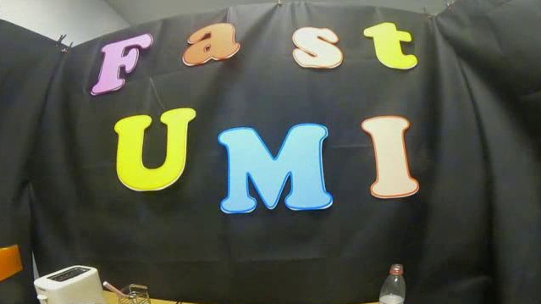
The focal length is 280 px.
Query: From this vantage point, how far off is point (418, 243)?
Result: Around 52.1 centimetres
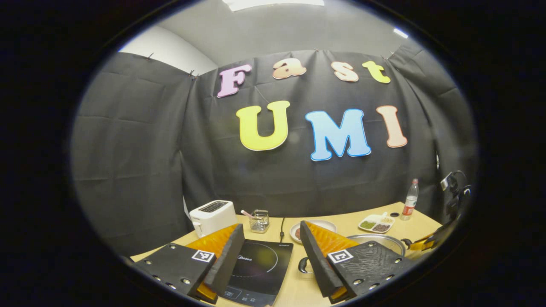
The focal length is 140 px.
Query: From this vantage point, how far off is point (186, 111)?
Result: Around 95.1 centimetres
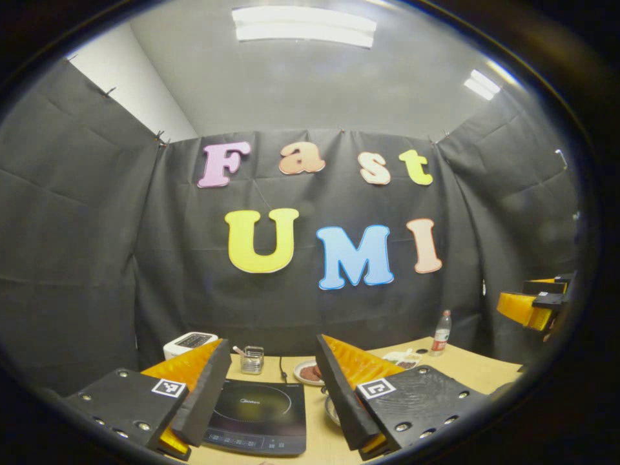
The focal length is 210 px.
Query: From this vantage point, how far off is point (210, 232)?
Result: Around 91.5 centimetres
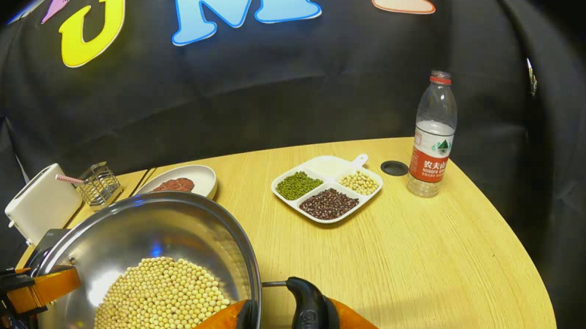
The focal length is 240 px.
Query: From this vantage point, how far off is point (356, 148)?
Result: Around 55.2 centimetres
